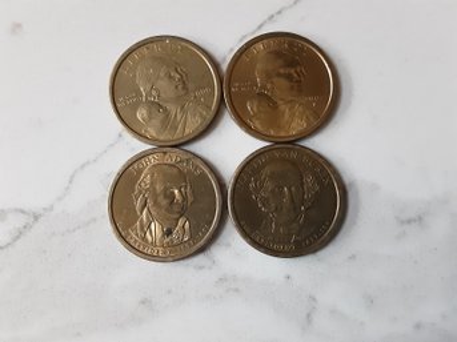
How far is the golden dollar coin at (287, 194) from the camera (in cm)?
8.5
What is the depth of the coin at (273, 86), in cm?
8.7
